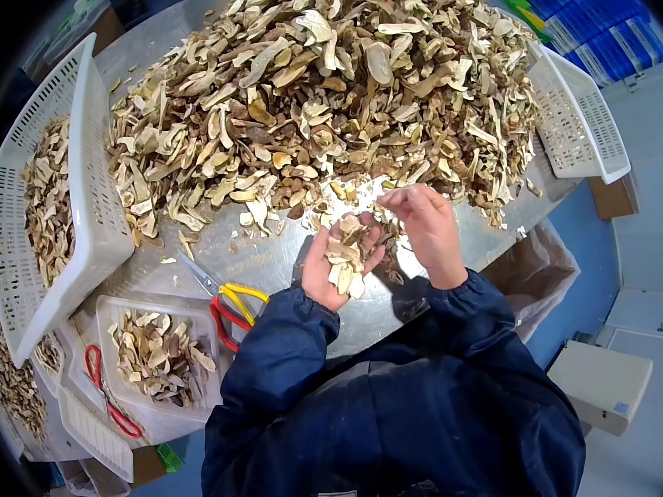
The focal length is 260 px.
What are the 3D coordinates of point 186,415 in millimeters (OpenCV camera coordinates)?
(-277, 299, 338)

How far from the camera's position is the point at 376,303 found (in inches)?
15.89

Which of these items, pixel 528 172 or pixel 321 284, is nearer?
pixel 321 284

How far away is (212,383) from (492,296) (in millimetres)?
454

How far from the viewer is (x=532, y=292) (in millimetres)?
683

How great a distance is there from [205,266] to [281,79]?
29.2cm

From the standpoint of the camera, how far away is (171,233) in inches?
14.27

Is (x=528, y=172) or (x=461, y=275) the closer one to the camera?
(x=461, y=275)

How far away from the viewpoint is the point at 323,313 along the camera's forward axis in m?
0.315

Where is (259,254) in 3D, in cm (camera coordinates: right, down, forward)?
(-11.0, 0.9, 38.3)

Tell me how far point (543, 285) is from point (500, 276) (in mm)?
184

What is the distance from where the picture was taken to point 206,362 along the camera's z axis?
0.330 meters

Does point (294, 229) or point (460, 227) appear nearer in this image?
point (294, 229)

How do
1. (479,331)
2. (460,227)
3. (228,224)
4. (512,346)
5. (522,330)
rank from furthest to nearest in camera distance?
(522,330) → (460,227) → (228,224) → (479,331) → (512,346)

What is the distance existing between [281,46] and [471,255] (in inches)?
18.30

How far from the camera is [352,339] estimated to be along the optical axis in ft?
1.295

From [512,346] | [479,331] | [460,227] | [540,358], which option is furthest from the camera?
[540,358]

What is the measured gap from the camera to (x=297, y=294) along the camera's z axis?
329 mm

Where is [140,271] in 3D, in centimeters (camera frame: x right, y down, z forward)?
(-33.6, 3.4, 35.3)

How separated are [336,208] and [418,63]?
255 millimetres

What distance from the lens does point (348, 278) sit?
1.137ft

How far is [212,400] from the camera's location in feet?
1.142

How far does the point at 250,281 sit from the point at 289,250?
0.078 m
